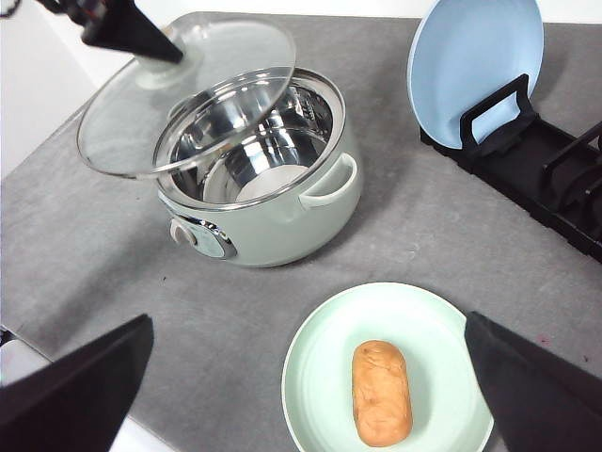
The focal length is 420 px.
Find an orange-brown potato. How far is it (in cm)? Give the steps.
Location: (381, 391)
Endpoints: (353, 395), (408, 390)
Size in pixels = √((408 − 353)² + (395 − 390)²) = 55 px
Real size ≈ 4.9 cm
Distance = focal length × real size ÷ size in pixels = 420 × 4.9 ÷ 55 = 37.4 cm
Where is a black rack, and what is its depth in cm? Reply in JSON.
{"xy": [546, 169], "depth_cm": 44.0}
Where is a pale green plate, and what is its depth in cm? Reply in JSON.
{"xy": [406, 315], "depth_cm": 45.2}
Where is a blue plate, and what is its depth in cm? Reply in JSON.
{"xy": [473, 46], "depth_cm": 51.8}
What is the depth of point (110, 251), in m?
0.625
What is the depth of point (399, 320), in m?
0.452
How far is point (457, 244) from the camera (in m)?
0.494
